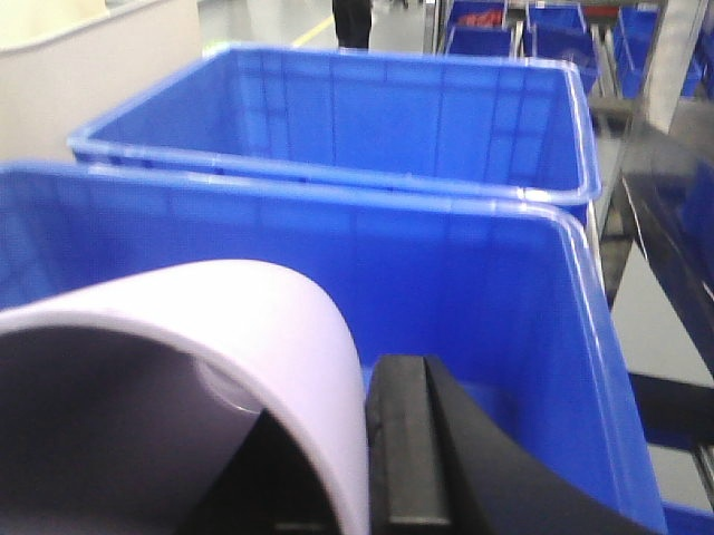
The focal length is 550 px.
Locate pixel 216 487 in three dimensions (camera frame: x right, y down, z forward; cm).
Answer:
(-2.3, 3.9, 9.1)

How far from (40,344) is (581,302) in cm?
24.4

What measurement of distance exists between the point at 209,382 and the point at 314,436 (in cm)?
9.1

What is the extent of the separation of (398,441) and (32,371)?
2.80 inches

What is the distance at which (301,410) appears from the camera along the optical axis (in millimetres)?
77

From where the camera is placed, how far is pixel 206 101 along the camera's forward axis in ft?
2.088

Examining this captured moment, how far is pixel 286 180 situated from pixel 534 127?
355 mm

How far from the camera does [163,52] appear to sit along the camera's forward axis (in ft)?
2.055

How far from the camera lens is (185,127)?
23.66 inches

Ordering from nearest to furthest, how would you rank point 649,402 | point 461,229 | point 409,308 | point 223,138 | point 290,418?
point 290,418 → point 461,229 → point 409,308 → point 223,138 → point 649,402

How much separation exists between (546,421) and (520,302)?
0.288ft

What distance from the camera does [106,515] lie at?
118 mm

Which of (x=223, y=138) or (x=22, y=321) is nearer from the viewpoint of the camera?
(x=22, y=321)

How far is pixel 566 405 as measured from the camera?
272 millimetres

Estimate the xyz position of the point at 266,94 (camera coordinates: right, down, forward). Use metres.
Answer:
(-0.113, -0.196, 0.704)

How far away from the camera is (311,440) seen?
74mm

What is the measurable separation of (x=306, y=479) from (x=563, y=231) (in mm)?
275

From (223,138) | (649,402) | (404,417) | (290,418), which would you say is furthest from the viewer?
(649,402)

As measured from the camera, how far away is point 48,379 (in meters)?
0.111

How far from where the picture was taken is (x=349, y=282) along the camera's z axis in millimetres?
400

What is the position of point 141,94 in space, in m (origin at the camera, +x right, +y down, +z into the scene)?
(-0.208, -0.149, 0.540)

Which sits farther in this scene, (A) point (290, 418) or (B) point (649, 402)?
(B) point (649, 402)
